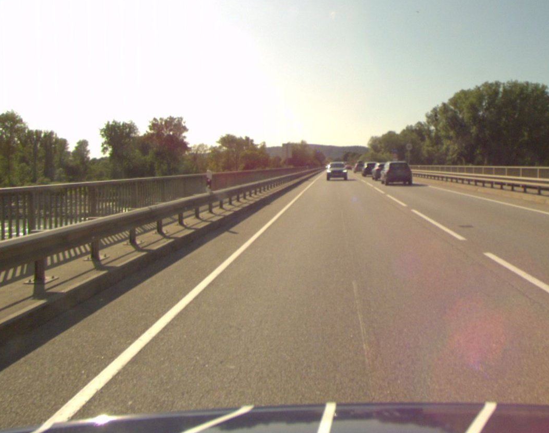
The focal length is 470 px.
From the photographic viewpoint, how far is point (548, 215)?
12699 millimetres

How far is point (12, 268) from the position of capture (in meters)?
5.21

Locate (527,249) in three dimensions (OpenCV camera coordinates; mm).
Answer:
(4662, 610, 8202)

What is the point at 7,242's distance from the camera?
7300mm

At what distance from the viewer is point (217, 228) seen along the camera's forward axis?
12.1 metres

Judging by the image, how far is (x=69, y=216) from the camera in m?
8.87

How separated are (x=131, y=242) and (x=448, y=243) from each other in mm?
5956

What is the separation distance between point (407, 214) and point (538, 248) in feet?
20.5

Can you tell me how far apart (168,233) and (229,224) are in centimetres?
273

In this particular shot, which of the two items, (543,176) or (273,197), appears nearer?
(543,176)

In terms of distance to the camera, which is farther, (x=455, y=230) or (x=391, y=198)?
(x=391, y=198)

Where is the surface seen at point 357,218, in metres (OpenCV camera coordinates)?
(2.55, 0.05, 13.77)

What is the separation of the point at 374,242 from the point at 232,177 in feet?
42.4

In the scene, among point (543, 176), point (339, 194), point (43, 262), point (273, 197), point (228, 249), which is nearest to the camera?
point (43, 262)

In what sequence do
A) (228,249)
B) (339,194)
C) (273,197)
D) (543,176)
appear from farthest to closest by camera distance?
(339,194) → (273,197) → (543,176) → (228,249)

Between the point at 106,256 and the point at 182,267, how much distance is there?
128cm

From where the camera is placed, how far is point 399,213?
1482 cm

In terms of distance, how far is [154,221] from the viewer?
8949mm

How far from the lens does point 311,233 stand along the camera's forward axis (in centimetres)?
1143

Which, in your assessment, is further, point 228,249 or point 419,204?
point 419,204

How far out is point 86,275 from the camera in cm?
713

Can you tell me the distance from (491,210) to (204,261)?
33.5ft

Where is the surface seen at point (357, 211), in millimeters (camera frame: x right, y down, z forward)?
(2930, -193, 15808)
